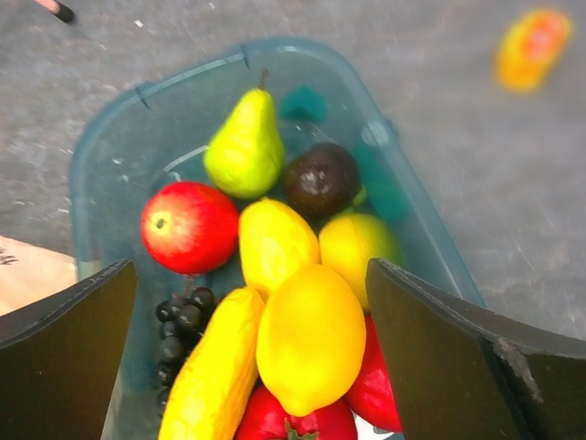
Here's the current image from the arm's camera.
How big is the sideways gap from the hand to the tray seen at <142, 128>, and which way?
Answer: left 4 inches
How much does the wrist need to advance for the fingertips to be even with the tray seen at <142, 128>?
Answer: 9 inches
